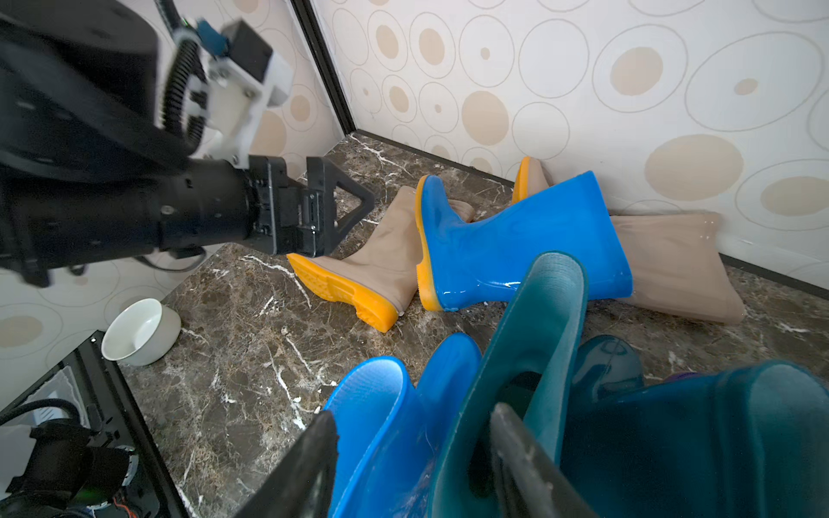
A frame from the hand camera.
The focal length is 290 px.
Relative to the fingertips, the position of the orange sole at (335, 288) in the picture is higher.
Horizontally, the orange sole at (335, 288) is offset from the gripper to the left.
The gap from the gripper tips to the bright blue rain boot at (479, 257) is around 35.6cm.
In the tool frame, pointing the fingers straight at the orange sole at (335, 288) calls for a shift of 13.1cm left and 16.8cm down.
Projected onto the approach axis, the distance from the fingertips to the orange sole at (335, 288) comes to 34.1cm.
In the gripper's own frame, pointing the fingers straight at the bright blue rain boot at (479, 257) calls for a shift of 9.6cm right and 10.6cm down.
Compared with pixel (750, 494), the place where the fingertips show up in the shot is higher.
